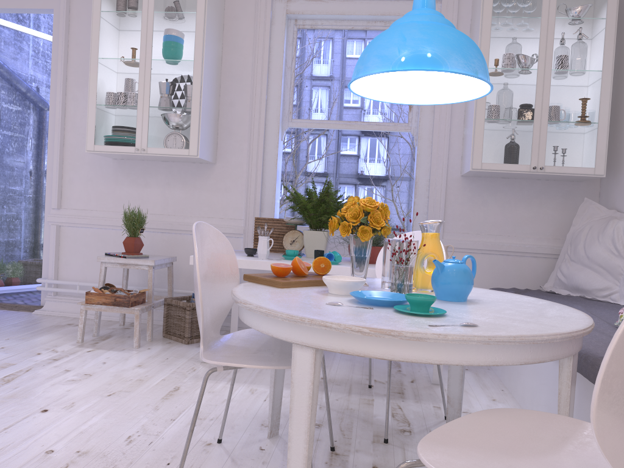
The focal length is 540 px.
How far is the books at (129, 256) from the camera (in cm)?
369.0
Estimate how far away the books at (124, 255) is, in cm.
369.0
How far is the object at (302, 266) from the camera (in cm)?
206.8
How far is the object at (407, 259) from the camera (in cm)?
181.7
